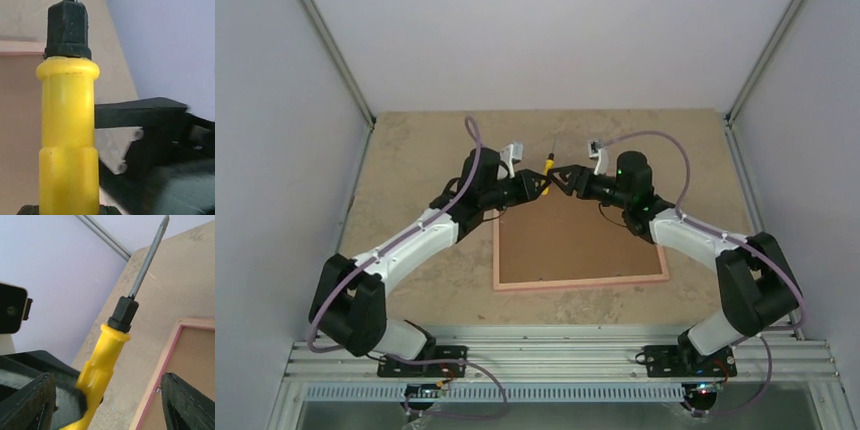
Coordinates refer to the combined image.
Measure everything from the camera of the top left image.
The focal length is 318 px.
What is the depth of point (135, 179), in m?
0.166
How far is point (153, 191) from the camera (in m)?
0.079
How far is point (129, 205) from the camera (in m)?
0.162
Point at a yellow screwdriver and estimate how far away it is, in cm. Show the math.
Pixel: (67, 160)
Opposite edges: (42, 112), (93, 111)
Size in pixels = sqrt((93 - 42)^2 + (112 - 111)^2) = 51 px
Actual size: about 1.5 cm
Depth = focal length * actual size / size in pixels = 318 * 1.5 / 51 = 9.4 cm
